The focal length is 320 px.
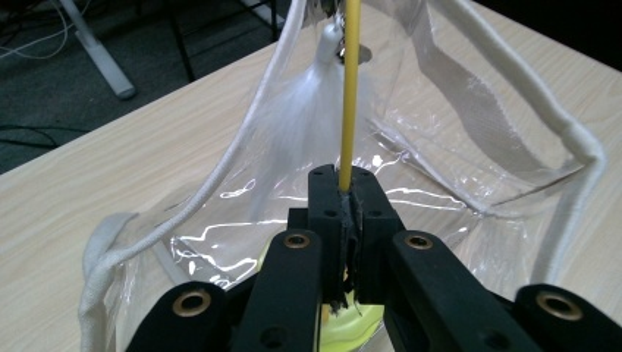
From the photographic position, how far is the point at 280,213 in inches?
11.59

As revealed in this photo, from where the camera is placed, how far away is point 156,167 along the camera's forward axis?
322mm

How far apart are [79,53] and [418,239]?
5.947 ft

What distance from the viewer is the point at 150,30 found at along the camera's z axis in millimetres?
1535

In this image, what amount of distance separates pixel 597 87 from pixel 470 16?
0.41 m

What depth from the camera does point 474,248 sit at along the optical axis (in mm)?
284

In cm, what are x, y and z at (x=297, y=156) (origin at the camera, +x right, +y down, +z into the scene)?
(-1.4, -2.1, 32.4)

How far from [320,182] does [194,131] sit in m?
0.28

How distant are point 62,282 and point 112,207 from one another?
0.07m

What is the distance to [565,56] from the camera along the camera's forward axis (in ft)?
1.45

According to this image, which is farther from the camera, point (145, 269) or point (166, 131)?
point (166, 131)

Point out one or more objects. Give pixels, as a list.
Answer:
- thin yellow stick (351,94)
- white tassel (308,110)

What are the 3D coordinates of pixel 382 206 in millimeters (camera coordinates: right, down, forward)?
(20, 8, 88)

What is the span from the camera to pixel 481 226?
296 mm

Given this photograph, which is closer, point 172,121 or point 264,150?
point 264,150

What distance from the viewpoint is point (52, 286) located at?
0.26 m

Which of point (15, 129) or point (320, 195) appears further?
point (15, 129)

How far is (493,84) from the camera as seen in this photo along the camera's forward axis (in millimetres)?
406
